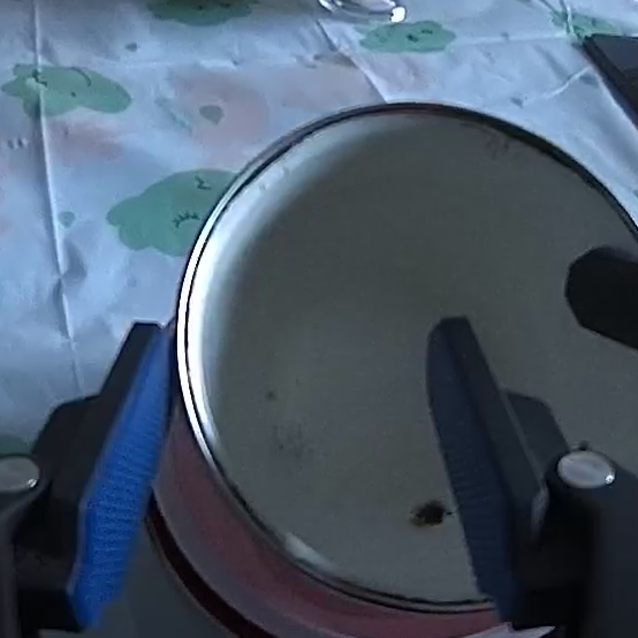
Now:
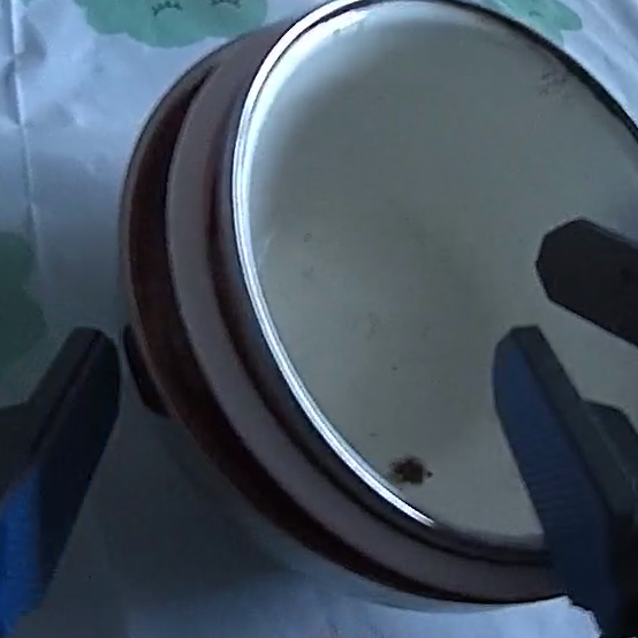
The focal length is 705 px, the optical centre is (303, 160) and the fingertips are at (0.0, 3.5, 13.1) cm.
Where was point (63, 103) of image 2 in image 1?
[104, 315]
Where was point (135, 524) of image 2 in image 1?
out of view
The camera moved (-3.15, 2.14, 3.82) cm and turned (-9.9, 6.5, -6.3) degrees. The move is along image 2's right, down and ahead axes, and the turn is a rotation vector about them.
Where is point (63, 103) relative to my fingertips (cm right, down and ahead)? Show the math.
Same point in image 1: (104, 315)
Lens distortion: too large to triangulate
Depth by eye ≈ 19.8 cm
Right of the camera ≈ -7.0 cm
Down from the camera ≈ -1.7 cm
Offset = (right, down, depth) − fingertips = (-7.0, -1.7, 19.8) − (0.0, 3.5, 13.1) = (-7.0, -5.2, 6.7) cm
Between the fingers? no
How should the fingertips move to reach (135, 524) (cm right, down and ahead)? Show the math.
Same point in image 1: out of view, so can't triangulate
Depth by eye ≈ 13.0 cm
Right of the camera ≈ -3.5 cm
Down from the camera ≈ 7.6 cm
Offset = (right, down, depth) − fingertips = (-3.5, 7.6, 13.0) − (0.0, 3.5, 13.1) = (-3.5, 4.1, -0.1) cm
Between the fingers? no
